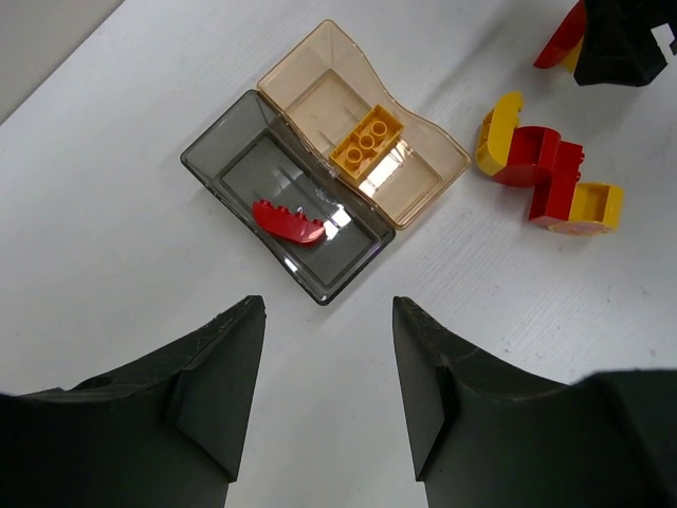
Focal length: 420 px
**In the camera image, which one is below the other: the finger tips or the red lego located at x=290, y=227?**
the finger tips

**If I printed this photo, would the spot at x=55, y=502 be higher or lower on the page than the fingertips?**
lower

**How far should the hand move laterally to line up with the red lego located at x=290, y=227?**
left: 1.4 in

